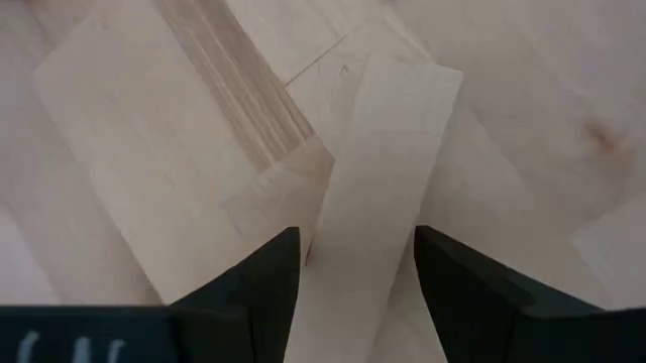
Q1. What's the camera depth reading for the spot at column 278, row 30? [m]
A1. 0.121 m

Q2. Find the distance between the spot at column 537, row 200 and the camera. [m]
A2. 0.104 m

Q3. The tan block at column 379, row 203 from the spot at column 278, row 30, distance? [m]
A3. 0.074 m

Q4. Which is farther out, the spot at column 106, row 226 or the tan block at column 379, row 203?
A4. the spot at column 106, row 226

